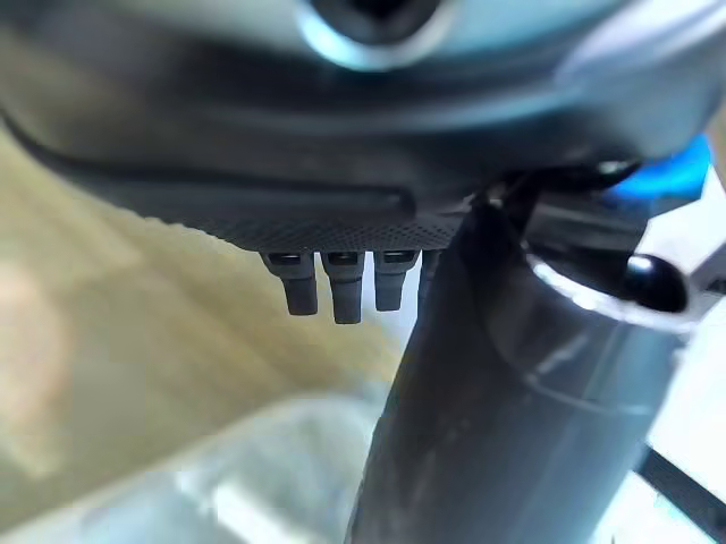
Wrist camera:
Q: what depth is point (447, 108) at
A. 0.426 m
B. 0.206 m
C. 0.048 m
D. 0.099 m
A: C
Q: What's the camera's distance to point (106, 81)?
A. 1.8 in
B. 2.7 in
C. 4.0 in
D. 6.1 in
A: A
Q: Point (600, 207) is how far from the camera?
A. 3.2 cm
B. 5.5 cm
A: B
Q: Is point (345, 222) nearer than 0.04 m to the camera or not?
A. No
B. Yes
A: A
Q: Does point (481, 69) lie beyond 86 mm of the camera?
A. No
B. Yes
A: A
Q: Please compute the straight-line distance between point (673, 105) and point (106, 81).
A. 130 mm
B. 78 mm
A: B
